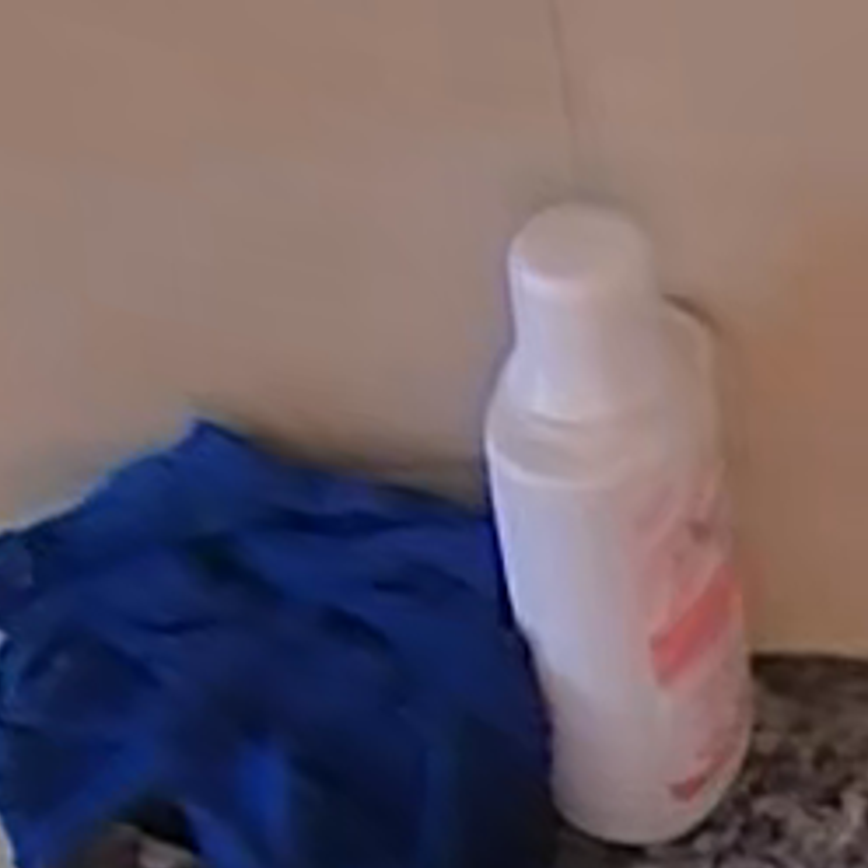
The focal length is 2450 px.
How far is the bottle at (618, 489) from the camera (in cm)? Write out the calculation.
Opposite edges: (579, 205), (648, 846)
Actual size: about 19.1 cm
Apparent size = sqrt((648 - 579)^2 + (846 - 205)^2) = 645 px
Depth = focal length * actual size / apparent size = 2450 * 19.1 / 645 = 72.6 cm
